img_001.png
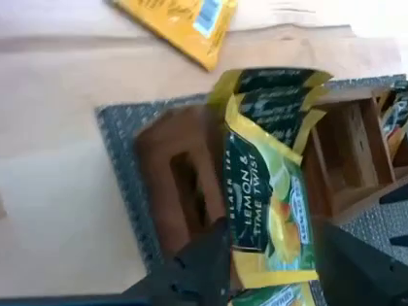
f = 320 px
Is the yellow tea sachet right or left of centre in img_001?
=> Right
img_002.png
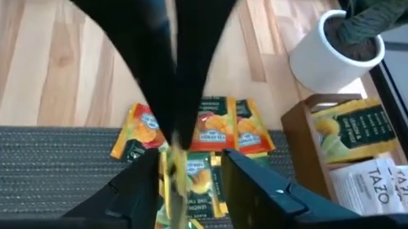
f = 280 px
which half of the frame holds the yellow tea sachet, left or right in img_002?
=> Right
